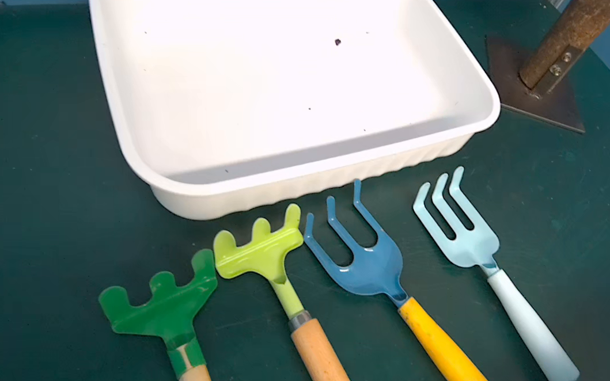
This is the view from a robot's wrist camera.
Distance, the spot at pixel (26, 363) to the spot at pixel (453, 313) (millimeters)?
300 mm
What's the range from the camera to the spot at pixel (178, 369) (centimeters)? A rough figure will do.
27 cm
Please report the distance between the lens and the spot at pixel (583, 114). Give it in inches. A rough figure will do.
19 in
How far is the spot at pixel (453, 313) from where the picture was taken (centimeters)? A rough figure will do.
33 cm
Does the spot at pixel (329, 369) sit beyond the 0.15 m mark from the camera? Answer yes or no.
Yes
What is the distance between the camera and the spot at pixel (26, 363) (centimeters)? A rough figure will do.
28 cm
